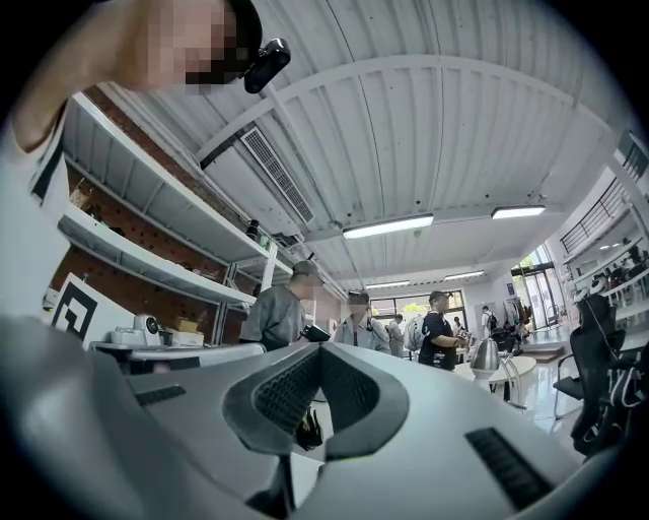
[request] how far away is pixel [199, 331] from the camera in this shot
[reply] 1.12 metres
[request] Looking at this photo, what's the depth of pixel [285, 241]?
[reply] 2.30 metres
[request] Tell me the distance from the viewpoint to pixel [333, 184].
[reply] 1.74 metres
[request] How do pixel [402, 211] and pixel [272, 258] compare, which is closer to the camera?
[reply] pixel [272, 258]
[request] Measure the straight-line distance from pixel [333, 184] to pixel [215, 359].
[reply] 1.97 metres
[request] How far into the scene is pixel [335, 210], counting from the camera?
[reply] 1.85 metres
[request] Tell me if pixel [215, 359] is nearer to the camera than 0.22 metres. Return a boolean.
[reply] true
